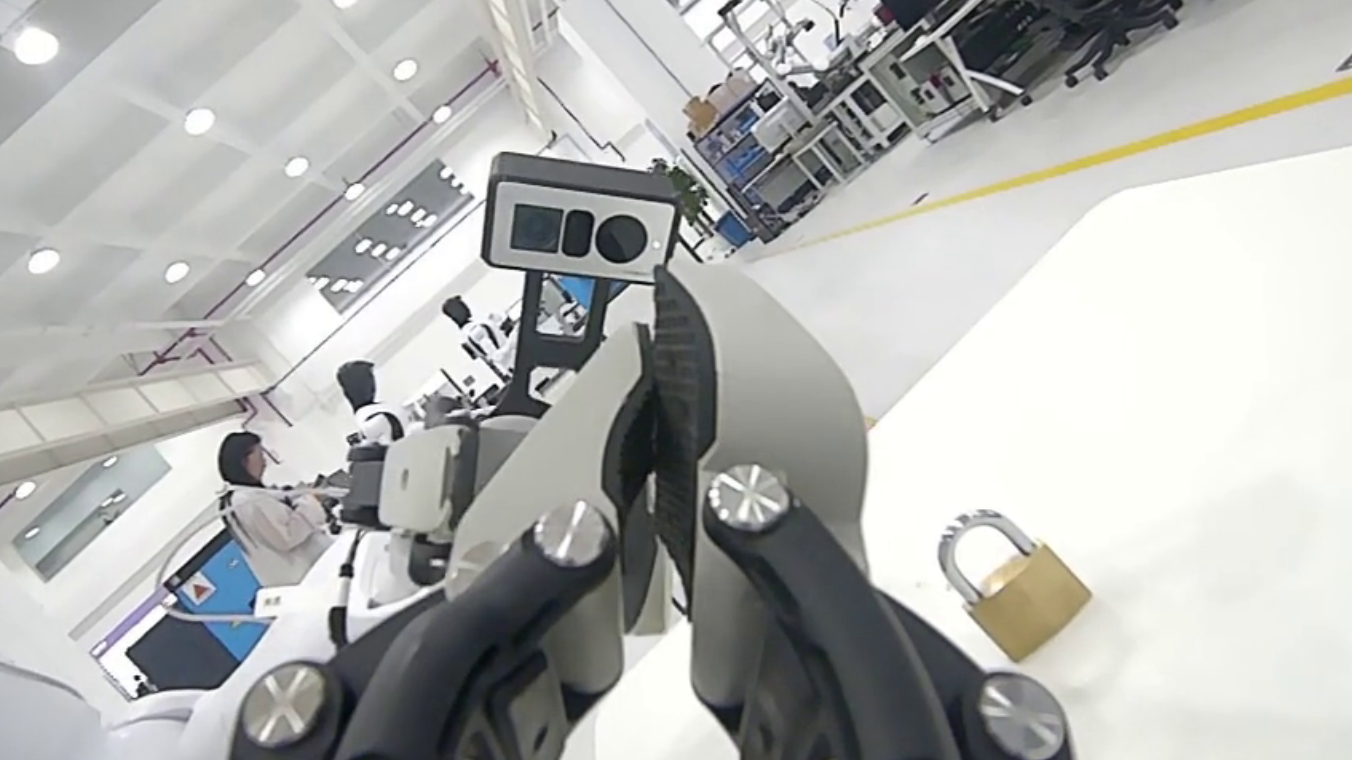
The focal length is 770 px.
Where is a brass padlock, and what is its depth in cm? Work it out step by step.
Location: (1033, 593)
Edge pixels: (968, 612), (1040, 544)
Apparent span = √((1040 − 968)² + (612 − 544)²) = 99 px
Physical span ≈ 4.1 cm
Depth = focal length × physical span ÷ apparent span = 770 × 4.1 ÷ 99 = 31.9 cm
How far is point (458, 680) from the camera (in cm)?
7.1
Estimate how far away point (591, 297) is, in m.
0.277
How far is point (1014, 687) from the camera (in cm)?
7.0
